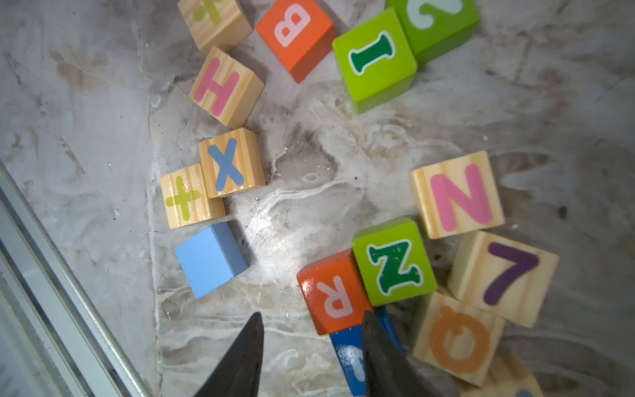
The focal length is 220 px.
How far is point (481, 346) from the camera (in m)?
0.09
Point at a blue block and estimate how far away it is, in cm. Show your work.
Pixel: (210, 255)
Edge pixels: (184, 272), (237, 246)
Apparent span = sqrt((237 - 184)^2 + (272 - 246)^2) = 59 px
Physical span: about 3.2 cm
Distance from the camera = focal length * physical span / apparent span = 220 * 3.2 / 59 = 11.9 cm
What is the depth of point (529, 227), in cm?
10.1
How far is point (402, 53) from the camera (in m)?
0.09
